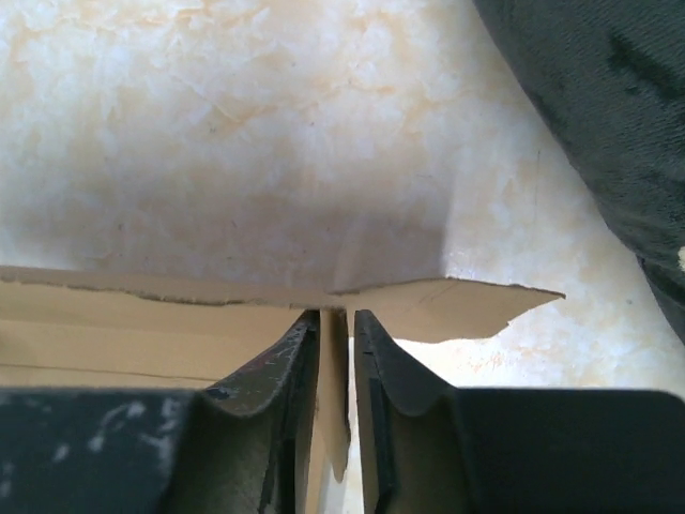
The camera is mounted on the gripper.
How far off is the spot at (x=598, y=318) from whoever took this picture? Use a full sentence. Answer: Relative to the camera, the spot at (x=598, y=318) sits at a depth of 36.2 cm.
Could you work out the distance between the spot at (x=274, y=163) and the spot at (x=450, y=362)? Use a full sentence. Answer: Measured in 3D, the distance from the spot at (x=274, y=163) to the spot at (x=450, y=362) is 23.5 cm.
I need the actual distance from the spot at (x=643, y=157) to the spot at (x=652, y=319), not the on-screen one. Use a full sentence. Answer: In the real scene, the spot at (x=643, y=157) and the spot at (x=652, y=319) are separated by 21.7 cm, point to point.
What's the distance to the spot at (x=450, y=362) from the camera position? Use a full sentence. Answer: Along the camera's viewing axis, the spot at (x=450, y=362) is 37.6 cm out.
